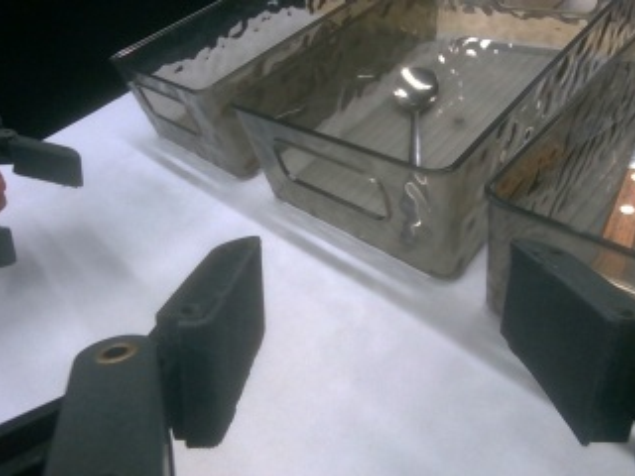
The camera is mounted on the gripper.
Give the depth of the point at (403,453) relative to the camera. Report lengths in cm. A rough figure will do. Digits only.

18

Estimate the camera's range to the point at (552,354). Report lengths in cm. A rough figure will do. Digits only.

8

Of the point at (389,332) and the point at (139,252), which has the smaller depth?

point at (389,332)

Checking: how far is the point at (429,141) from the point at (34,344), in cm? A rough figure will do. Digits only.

29

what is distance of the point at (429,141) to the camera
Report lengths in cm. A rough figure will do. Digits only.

31

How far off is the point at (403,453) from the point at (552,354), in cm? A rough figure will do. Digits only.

12

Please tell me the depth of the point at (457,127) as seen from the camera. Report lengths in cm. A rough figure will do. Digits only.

31

